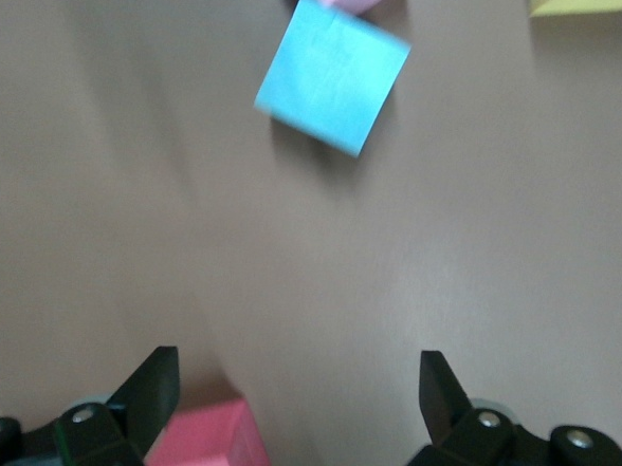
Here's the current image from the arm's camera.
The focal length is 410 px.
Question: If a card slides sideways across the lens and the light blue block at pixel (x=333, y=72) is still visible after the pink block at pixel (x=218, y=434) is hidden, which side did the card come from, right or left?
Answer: left

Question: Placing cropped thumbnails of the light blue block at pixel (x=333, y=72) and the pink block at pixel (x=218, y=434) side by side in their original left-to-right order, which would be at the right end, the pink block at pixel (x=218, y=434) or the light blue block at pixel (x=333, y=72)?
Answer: the light blue block

